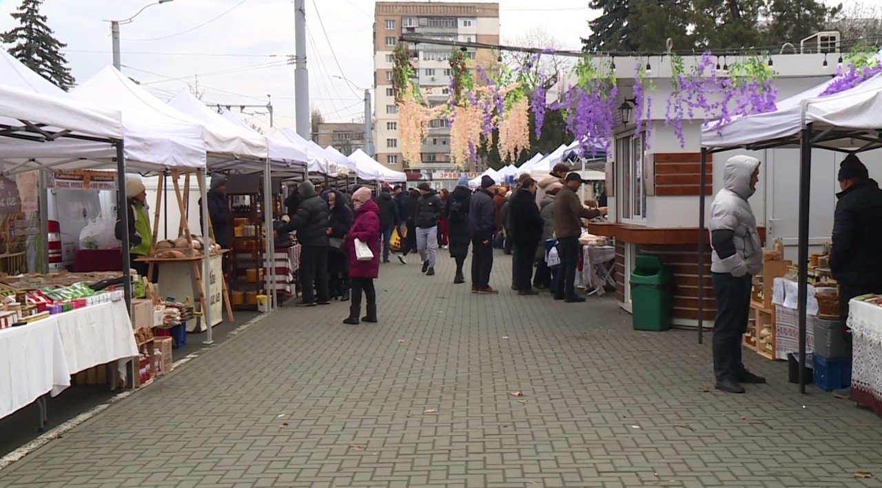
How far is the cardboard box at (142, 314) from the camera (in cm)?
775.4
